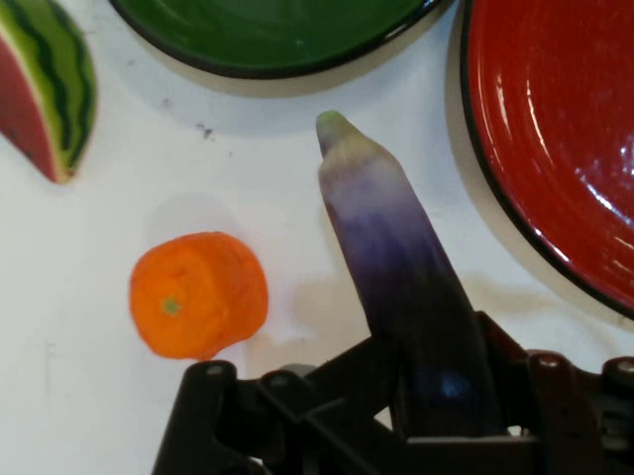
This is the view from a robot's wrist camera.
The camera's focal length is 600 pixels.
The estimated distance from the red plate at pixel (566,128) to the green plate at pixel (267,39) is 0.16 meters.
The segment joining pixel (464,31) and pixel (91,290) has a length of 0.25 meters.
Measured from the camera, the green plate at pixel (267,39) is 0.32 meters away.
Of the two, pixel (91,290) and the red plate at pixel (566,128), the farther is pixel (91,290).
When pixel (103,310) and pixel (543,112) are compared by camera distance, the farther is pixel (103,310).
